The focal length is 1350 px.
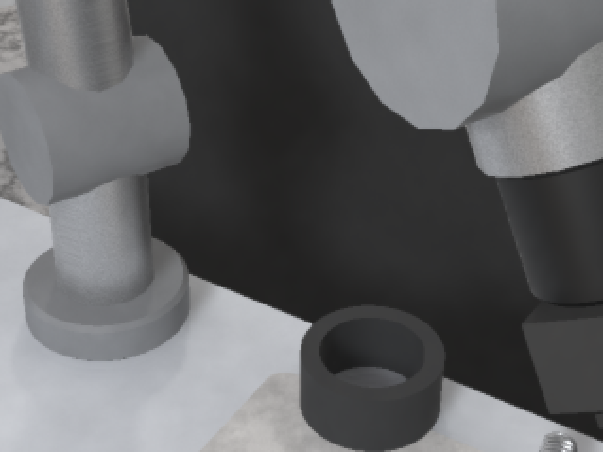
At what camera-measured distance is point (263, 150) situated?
4.543ft

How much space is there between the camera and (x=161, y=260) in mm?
1079

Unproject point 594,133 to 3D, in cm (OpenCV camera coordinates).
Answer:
(10.2, -3.2, 46.8)

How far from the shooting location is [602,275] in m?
0.49

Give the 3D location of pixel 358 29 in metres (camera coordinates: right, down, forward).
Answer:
(0.021, -0.073, 0.499)

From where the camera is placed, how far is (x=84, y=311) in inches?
40.40

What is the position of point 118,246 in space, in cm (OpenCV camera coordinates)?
(-13.6, 1.5, 100.4)

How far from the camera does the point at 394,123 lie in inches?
50.19

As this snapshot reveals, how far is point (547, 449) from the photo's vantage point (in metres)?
0.91

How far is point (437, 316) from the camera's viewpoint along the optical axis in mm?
1369

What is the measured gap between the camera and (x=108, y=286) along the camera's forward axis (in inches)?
40.20

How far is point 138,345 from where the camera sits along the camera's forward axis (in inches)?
40.47
